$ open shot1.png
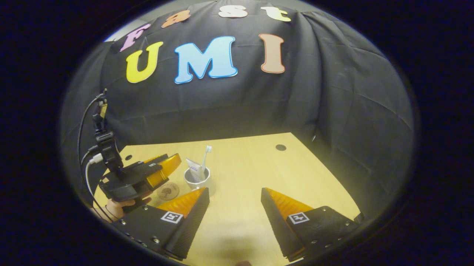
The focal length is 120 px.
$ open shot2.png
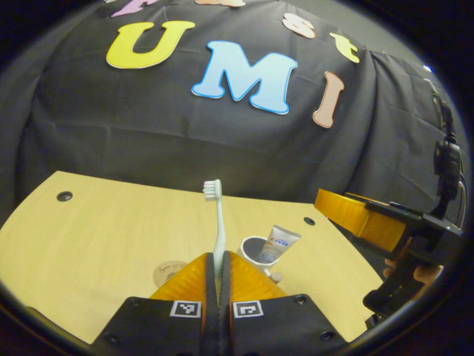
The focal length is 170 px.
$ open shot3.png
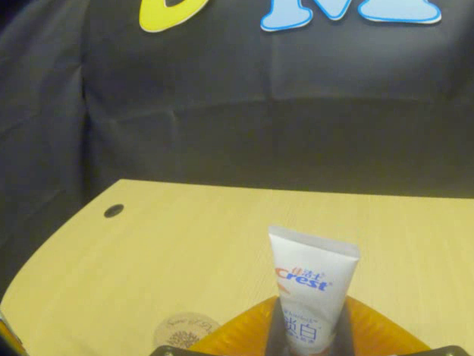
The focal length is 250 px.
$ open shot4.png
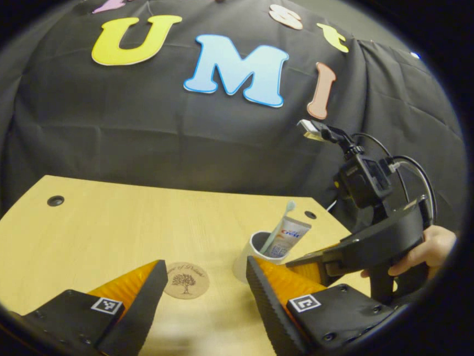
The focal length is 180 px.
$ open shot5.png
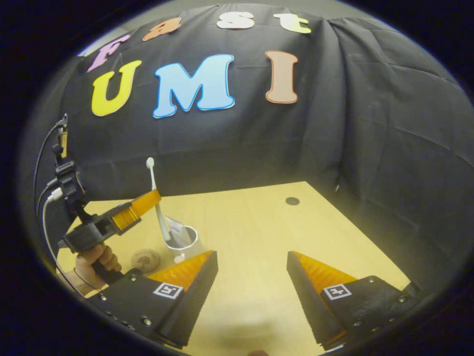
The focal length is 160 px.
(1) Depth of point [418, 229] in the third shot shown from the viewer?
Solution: 27 cm
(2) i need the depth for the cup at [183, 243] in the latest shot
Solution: 31 cm
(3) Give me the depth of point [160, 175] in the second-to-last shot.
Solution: 68 cm
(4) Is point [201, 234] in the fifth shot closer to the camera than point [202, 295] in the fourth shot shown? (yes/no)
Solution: no
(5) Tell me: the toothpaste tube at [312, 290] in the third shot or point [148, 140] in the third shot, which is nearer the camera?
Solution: the toothpaste tube at [312, 290] in the third shot
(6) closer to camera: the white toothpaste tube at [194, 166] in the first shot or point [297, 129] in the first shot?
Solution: the white toothpaste tube at [194, 166] in the first shot
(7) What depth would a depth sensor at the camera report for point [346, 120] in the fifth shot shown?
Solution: 60 cm
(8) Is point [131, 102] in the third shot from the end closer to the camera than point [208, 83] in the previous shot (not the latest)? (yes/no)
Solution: no
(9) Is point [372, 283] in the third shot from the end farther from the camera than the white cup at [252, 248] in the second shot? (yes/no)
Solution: no
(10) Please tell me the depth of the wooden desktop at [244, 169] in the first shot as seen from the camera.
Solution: 43 cm
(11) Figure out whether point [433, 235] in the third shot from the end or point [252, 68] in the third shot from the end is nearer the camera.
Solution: point [433, 235] in the third shot from the end
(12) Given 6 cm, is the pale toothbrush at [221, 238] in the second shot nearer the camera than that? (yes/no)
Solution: no
